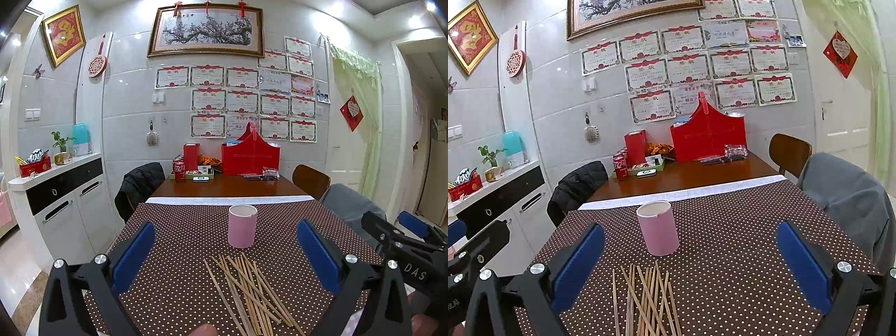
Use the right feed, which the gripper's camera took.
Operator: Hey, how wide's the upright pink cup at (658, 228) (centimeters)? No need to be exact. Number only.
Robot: 8
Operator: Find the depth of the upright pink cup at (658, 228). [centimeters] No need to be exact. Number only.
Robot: 44
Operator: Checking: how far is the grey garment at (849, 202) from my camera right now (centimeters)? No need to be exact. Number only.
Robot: 47
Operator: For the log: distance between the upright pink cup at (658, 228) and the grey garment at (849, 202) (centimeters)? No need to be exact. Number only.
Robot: 52
